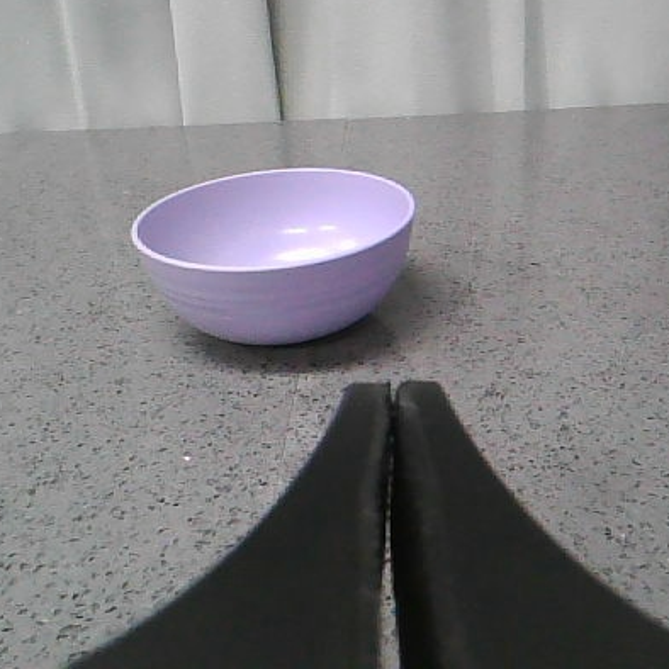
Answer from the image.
fingertip plane to the bowl	21cm
gripper lateral delta to the bowl	Left by 6cm
